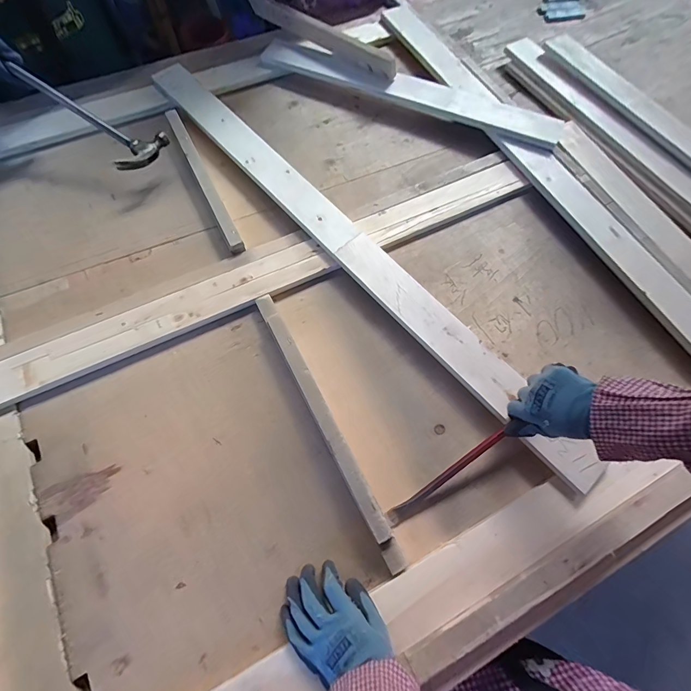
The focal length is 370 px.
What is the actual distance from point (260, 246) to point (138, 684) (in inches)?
24.68

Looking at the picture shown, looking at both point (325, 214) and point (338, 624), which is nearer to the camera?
point (338, 624)

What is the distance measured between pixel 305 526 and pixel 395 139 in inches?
29.63

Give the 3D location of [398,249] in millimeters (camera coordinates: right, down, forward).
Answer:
(96, -176, 670)

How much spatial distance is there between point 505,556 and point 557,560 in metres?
0.062

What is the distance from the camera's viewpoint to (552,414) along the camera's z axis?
1.455 feet

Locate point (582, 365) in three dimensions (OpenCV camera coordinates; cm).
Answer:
(39.8, 3.4, 61.5)

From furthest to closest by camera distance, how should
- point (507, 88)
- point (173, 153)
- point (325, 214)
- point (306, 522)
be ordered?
point (507, 88)
point (173, 153)
point (325, 214)
point (306, 522)

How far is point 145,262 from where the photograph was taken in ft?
2.128

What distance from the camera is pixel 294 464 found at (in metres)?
0.526

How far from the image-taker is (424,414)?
0.569 meters

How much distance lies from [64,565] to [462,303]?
2.279 ft

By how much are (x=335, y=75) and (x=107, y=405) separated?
2.713ft

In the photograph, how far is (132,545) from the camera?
0.487 m

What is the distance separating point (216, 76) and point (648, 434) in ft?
3.339

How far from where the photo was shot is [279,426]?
54.6 cm

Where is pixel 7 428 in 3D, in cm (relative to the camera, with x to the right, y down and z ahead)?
(-49.2, 12.1, 53.4)

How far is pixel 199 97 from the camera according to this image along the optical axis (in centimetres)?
74.8

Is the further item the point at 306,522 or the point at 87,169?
the point at 87,169

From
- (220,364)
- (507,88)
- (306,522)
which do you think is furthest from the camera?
(507,88)

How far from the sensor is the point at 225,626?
457 millimetres

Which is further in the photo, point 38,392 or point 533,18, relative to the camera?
point 533,18

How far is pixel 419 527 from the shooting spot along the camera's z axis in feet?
1.652
